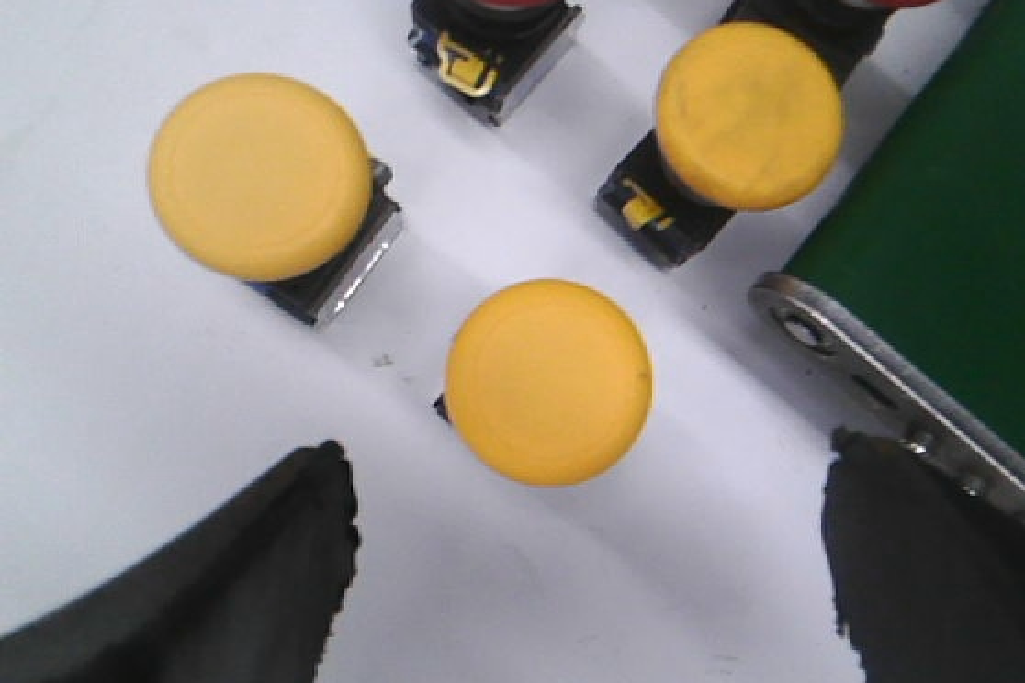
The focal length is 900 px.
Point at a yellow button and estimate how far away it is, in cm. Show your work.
Location: (259, 173)
Edges: (259, 74), (259, 279)
Size in the image = 279 − 74 = 205 px
Physical size ≈ 3.7 cm
Distance from the camera = focal length × physical size ÷ size in the image = 900 × 3.7 ÷ 205 = 16.2 cm
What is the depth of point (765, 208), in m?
0.177
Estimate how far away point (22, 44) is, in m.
0.230
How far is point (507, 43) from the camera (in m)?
0.210
